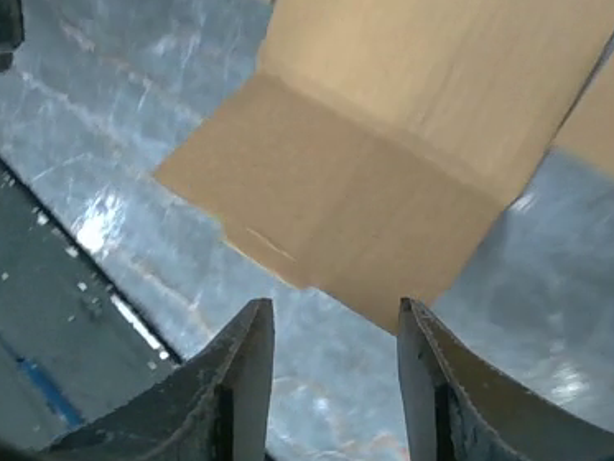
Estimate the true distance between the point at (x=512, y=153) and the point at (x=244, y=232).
~7.4 centimeters
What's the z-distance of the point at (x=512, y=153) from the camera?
~16.8 centimeters
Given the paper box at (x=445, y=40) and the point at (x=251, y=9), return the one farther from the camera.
The point at (x=251, y=9)
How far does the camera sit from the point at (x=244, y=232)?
~16.8 centimeters
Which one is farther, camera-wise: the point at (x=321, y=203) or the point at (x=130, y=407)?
The point at (x=321, y=203)
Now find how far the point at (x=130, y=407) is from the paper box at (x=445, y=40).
~12.7 centimeters
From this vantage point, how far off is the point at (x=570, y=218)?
~16.4 centimeters
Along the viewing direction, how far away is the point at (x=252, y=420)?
~11.8 centimeters
